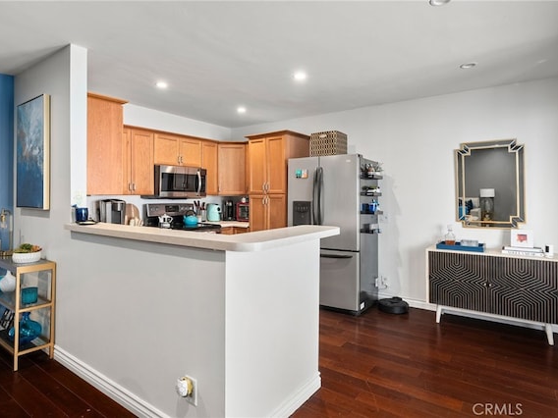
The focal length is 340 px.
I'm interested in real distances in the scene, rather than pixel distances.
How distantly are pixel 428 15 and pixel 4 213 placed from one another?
388 cm

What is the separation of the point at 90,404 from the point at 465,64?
12.6 ft

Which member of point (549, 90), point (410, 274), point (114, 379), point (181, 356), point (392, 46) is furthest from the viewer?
point (410, 274)

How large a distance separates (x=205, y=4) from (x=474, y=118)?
10.2ft

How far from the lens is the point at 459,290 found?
3535 millimetres

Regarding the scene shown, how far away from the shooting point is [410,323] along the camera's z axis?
3.67 m

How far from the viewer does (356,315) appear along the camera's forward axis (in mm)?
3894

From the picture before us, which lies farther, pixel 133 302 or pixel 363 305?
pixel 363 305

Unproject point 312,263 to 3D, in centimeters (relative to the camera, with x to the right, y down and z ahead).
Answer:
(23, 37, 233)

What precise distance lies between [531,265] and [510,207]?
0.70 metres

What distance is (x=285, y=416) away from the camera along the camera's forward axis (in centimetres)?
201

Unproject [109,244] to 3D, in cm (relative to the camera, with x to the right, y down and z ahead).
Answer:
(-112, 24, 226)

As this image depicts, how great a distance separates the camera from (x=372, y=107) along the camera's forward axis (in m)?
4.44

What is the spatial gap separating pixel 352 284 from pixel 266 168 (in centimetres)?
192

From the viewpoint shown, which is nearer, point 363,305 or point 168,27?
point 168,27

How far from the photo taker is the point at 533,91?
351 centimetres

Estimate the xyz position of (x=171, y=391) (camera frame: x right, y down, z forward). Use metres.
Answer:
(-0.59, 1.00, 1.87)

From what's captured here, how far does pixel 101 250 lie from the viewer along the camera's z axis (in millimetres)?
2315

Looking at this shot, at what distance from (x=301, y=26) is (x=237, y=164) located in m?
3.22

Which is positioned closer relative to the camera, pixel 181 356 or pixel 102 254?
pixel 181 356

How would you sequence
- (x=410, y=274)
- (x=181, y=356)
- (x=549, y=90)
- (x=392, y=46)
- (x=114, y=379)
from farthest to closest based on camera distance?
(x=410, y=274)
(x=549, y=90)
(x=392, y=46)
(x=114, y=379)
(x=181, y=356)

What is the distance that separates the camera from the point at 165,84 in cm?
358

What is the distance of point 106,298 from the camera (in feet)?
7.43
